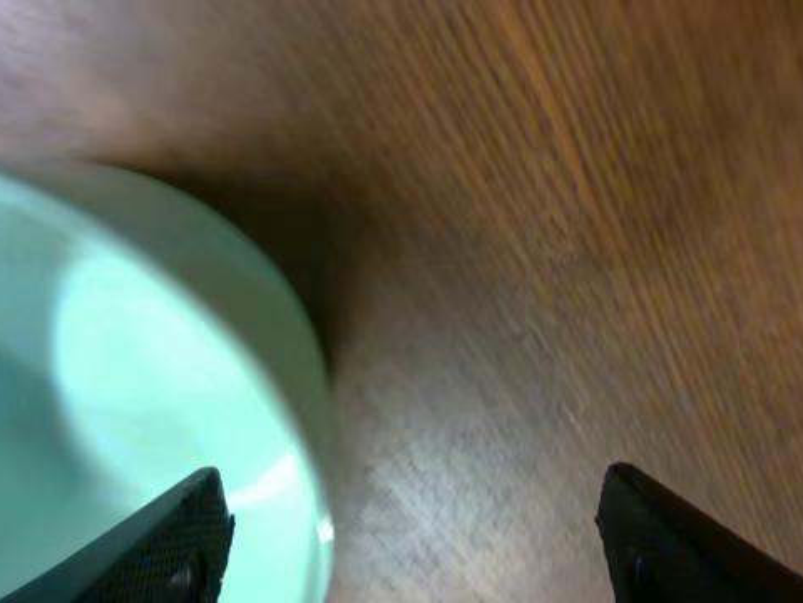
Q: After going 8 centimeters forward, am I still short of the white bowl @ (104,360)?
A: no
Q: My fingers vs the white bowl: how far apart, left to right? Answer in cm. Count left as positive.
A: +7.6
